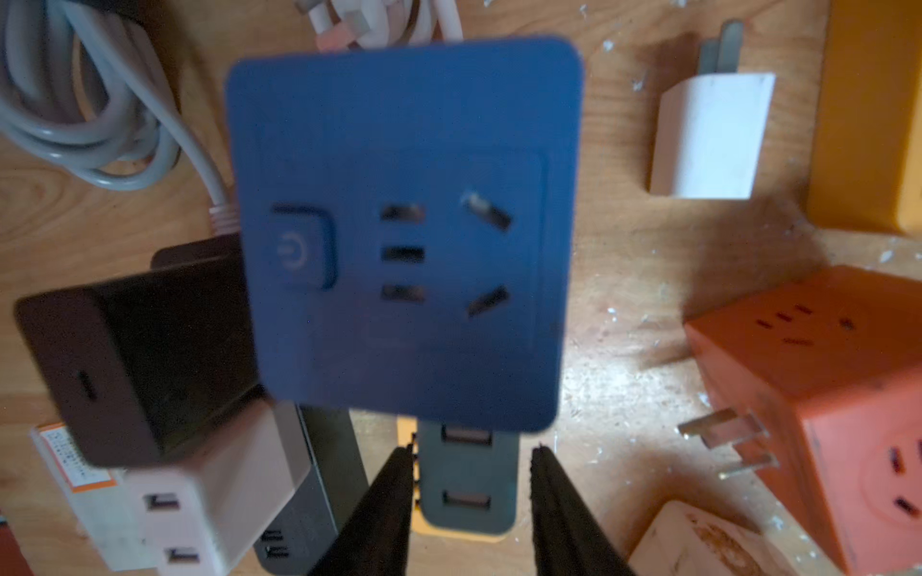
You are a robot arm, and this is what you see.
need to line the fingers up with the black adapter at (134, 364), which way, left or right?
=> Should be left.
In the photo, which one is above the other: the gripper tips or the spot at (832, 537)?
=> In the photo, the gripper tips are above the spot at (832, 537).
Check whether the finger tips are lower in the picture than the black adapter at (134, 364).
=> Yes.
